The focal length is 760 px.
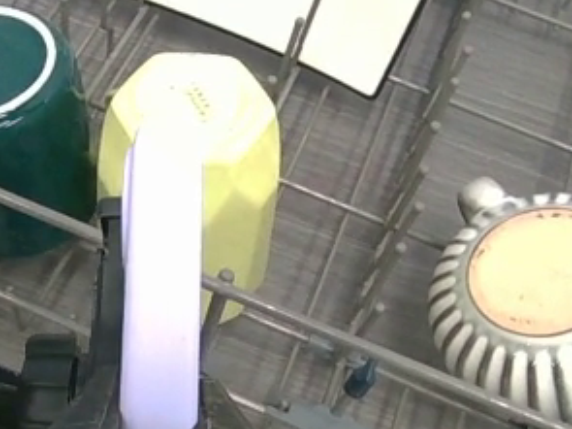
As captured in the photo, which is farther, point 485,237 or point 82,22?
point 82,22

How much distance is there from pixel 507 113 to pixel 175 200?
17.29 inches

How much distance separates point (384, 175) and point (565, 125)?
0.14m

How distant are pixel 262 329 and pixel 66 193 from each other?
0.436ft

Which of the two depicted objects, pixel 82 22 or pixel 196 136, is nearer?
pixel 196 136

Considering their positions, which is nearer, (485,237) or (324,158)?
(485,237)

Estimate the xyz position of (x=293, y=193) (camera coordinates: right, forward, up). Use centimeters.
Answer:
(0.3, 46.3, 1.2)

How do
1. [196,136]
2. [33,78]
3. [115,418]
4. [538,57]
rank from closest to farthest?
[115,418] → [196,136] → [33,78] → [538,57]

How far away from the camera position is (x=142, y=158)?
130 mm

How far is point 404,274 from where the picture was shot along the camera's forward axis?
45.1 cm

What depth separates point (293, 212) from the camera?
0.46 m

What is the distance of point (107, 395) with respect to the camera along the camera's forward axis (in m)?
0.12

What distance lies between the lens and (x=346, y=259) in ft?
1.47

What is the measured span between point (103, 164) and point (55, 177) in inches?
1.63

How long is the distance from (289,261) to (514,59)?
233mm

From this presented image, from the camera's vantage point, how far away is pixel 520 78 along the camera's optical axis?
551 millimetres

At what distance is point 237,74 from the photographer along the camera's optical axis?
308mm

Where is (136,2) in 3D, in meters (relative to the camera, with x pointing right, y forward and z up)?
(-0.100, 0.510, 0.139)

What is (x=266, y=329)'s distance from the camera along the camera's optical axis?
0.41m

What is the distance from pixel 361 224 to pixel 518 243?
13.8 cm

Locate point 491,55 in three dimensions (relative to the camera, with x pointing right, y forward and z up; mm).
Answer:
(136, 557, 106)

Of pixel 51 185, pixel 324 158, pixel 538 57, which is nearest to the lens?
pixel 51 185

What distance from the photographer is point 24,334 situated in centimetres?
38.2
